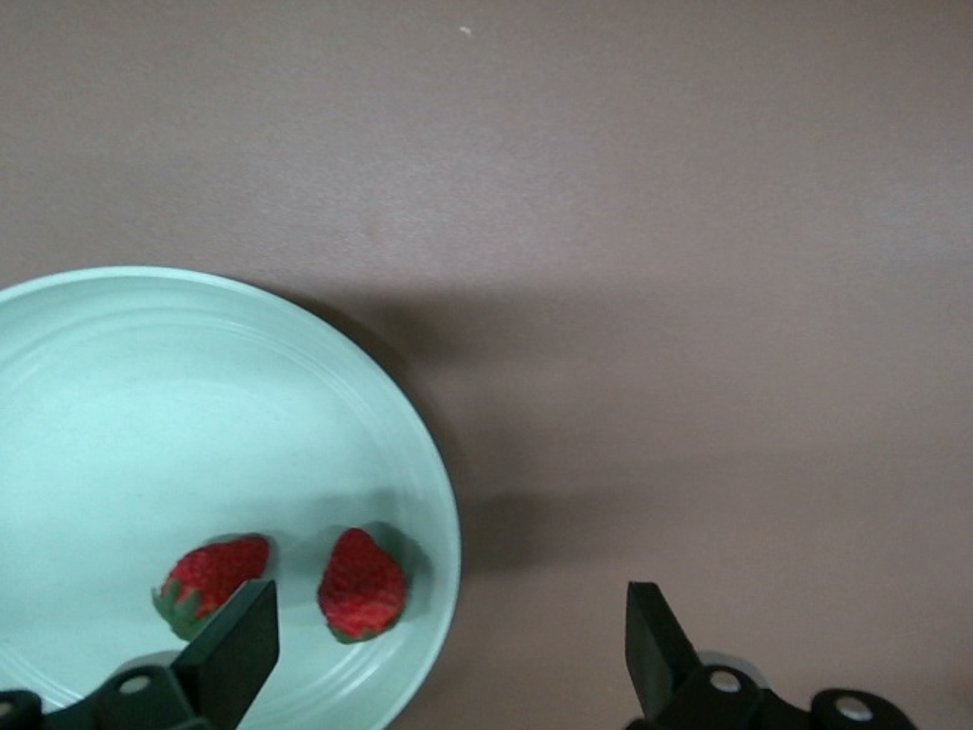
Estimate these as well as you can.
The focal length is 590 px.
In the approach direction, what's the distance between the fingertips and the strawberry near 362,584? Reply in plain English.
Counting only the direction the gripper points, the strawberry near 362,584 is ahead of the jaw tips by 4.5 centimetres.
Gripper aimed at the strawberry near 362,584, within 2 centimetres? (yes/no)
No
which direction should the robot hand go, and how much, to face the round pale mint-green plate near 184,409 straight on
Reply in plain English.
The end effector points straight at the round pale mint-green plate after shifting 9.9 centimetres left and 4.4 centimetres up.
